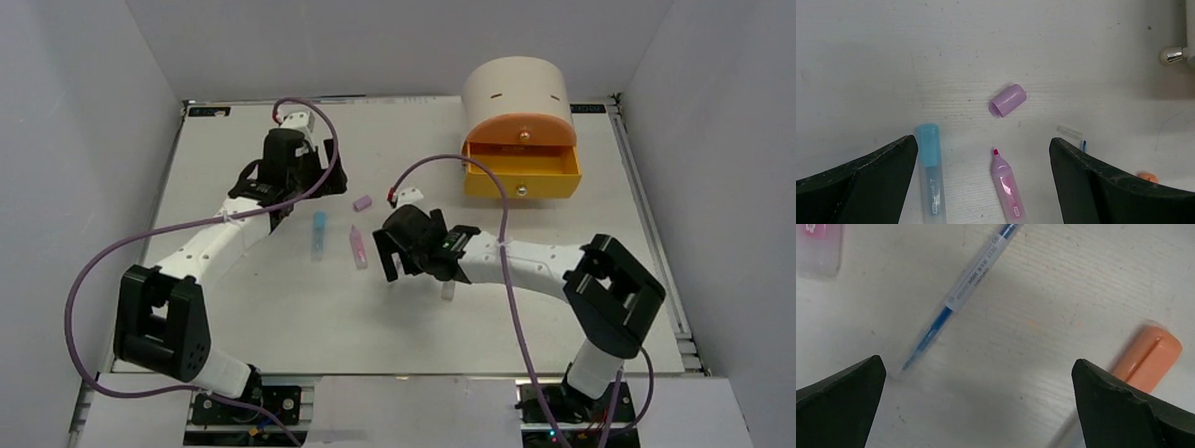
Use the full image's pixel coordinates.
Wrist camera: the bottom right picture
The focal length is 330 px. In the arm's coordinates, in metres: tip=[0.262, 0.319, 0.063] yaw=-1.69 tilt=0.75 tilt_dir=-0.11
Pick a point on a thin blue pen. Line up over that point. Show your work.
Thin blue pen: pixel (983, 267)
Where the gripper would land: (981, 348)
Error right in the picture ≈ 0.001 m
Error up in the picture ≈ 0.047 m
Picture right, in the arm's axes = (cos(yaw), sin(yaw)) = (cos(-1.69), sin(-1.69)) = (-0.119, -0.993)
Picture up, in the arm's axes = (-sin(yaw), cos(yaw)) = (0.993, -0.119)
Move = error right × picture right + error up × picture up = 0.001 × (-0.119, -0.993) + 0.047 × (0.993, -0.119) = (0.047, -0.007) m
Goal = tip + move = (0.262, 0.319) + (0.047, -0.007) = (0.309, 0.312) m
Distance to move = √(0.047² + (-0.007)²) = 0.048 m
Lined up already (within 0.02 m)? 0.048 ≥ 0.02, so no
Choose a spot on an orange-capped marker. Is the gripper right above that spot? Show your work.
Orange-capped marker: pixel (1153, 356)
Where the gripper would land: (981, 348)
Error right in the picture ≈ 0.096 m
Error up in the picture ≈ -0.001 m
Picture right, in the arm's axes = (cos(yaw), sin(yaw)) = (cos(-1.69), sin(-1.69)) = (-0.119, -0.993)
Picture up, in the arm's axes = (-sin(yaw), cos(yaw)) = (0.993, -0.119)
Move = error right × picture right + error up × picture up = 0.096 × (-0.119, -0.993) + (-0.001) × (0.993, -0.119) = (-0.012, -0.095) m
Goal = tip + move = (0.262, 0.319) + (-0.012, -0.095) = (0.250, 0.224) m
Distance to move = √((-0.012)² + (-0.095)²) = 0.096 m
Lined up (within 0.02 m)? 0.096 ≥ 0.02, so no
